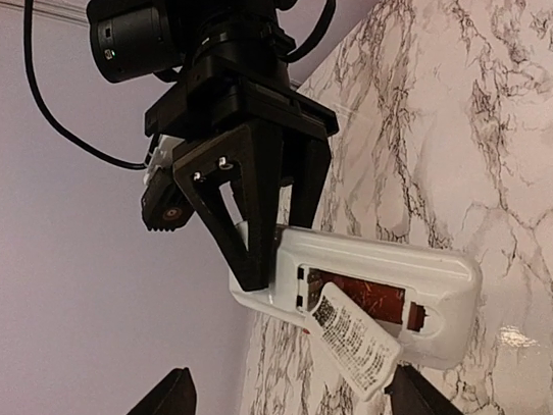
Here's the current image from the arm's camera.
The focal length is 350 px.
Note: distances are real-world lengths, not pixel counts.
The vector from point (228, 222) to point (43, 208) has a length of 22.9 in.
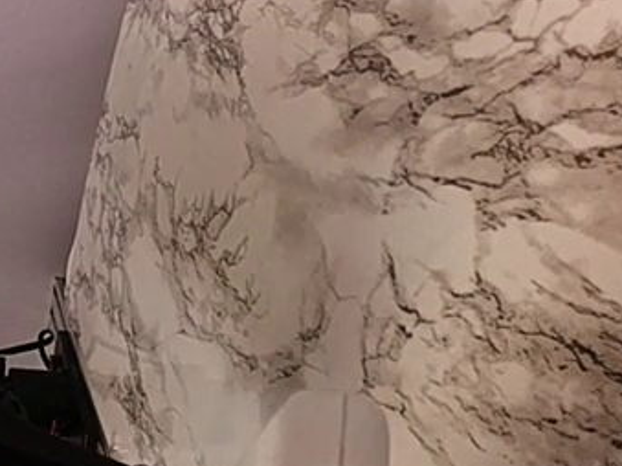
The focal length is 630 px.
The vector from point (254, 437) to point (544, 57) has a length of 7.5 in.
